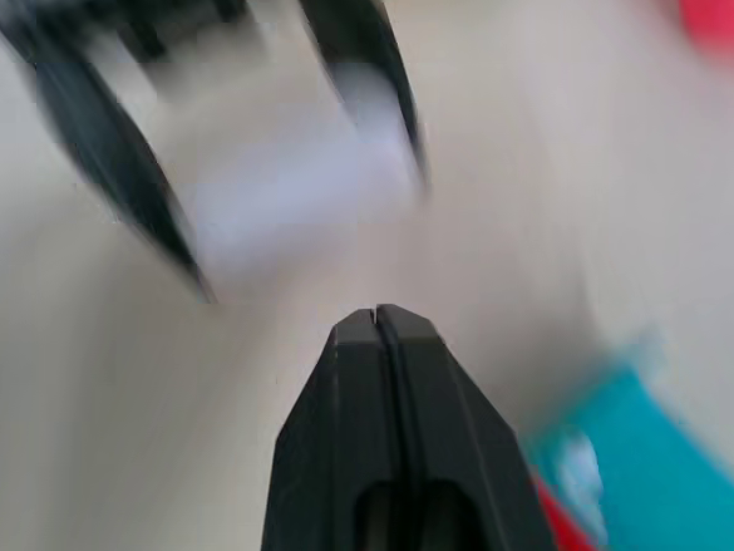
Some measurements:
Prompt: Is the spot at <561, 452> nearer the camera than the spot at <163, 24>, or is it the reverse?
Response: It looks like the spot at <163, 24> is nearer.

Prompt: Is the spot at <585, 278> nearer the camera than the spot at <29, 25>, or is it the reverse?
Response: It looks like the spot at <29, 25> is nearer.

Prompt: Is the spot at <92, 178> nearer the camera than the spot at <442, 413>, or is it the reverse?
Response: It looks like the spot at <442, 413> is nearer.

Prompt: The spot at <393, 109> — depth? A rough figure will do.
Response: That's 147 mm.

